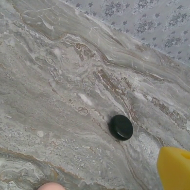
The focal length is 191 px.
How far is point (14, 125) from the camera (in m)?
0.279
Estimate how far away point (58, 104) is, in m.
0.331
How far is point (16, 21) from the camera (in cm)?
37.5
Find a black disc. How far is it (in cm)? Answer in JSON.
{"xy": [121, 127], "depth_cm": 34.8}
